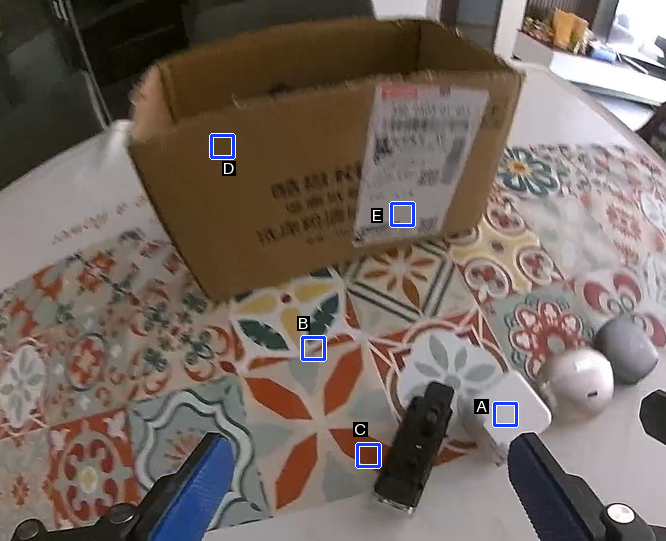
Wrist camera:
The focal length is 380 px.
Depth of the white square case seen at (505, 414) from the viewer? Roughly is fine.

8 in

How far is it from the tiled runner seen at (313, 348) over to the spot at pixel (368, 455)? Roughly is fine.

3 in

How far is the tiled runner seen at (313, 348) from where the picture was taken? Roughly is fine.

10 in

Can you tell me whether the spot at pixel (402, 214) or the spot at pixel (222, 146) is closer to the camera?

the spot at pixel (222, 146)

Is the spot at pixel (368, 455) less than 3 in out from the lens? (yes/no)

no

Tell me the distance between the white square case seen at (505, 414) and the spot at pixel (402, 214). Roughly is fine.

6 in

